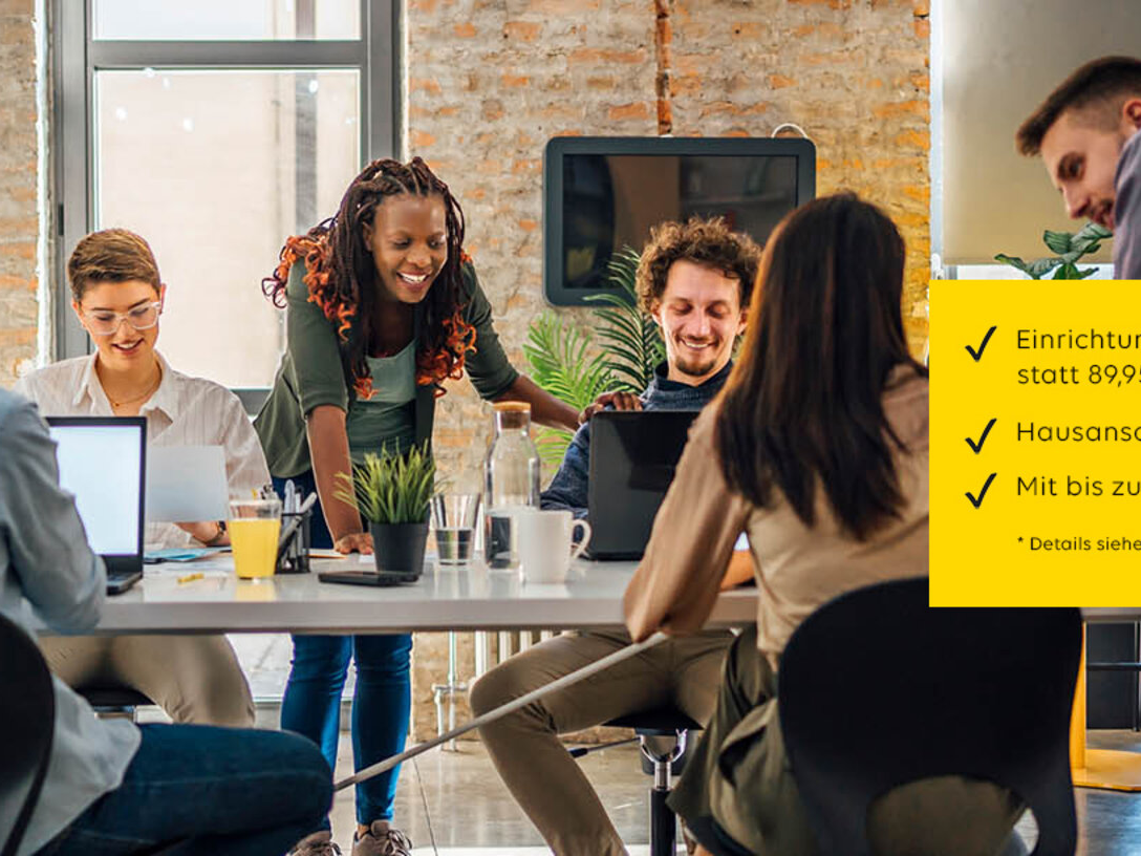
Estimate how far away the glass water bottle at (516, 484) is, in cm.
263.5
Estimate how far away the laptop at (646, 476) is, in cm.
256.4
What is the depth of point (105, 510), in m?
2.451
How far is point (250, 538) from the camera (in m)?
2.438
